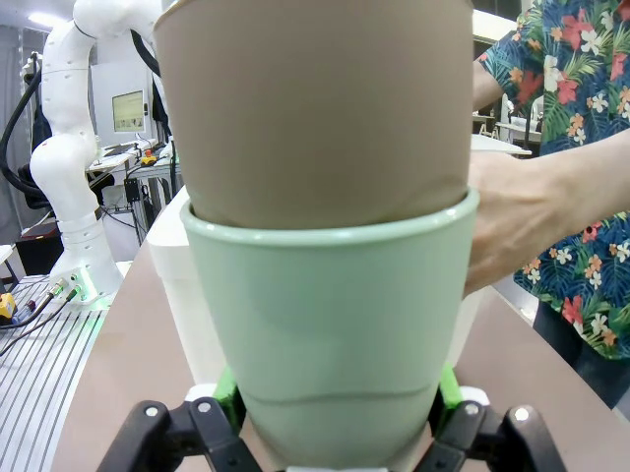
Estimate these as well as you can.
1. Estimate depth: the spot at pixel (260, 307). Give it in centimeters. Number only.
7
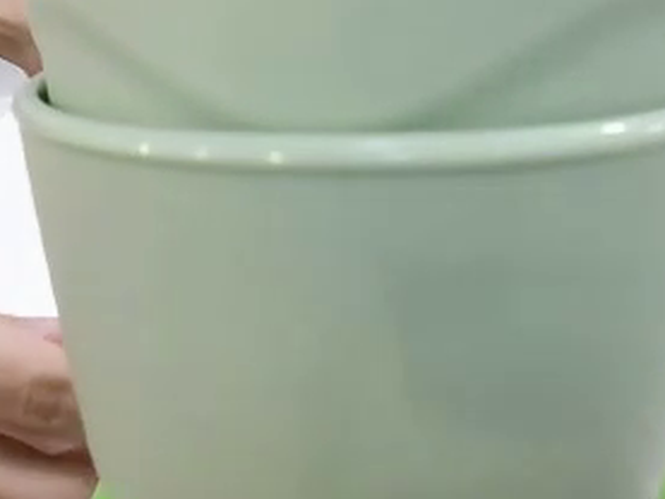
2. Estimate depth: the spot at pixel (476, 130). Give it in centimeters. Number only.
6
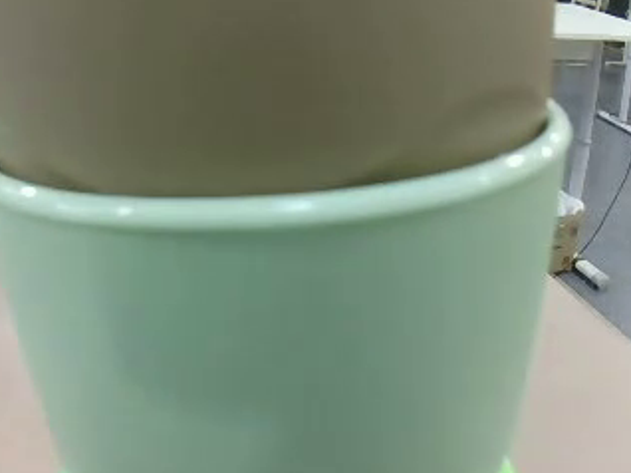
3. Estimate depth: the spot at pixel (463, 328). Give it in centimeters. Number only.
7
